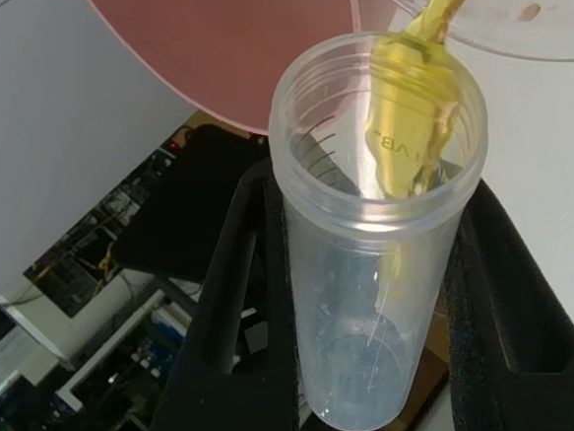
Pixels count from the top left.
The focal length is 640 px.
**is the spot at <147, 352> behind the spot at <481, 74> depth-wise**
yes

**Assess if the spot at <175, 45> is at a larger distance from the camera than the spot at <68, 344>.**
no

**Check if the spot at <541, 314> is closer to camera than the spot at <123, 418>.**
yes

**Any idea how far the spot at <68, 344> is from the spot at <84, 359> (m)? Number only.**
0.1

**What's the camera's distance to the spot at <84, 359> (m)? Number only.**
2.7

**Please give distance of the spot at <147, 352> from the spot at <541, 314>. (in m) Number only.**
2.8

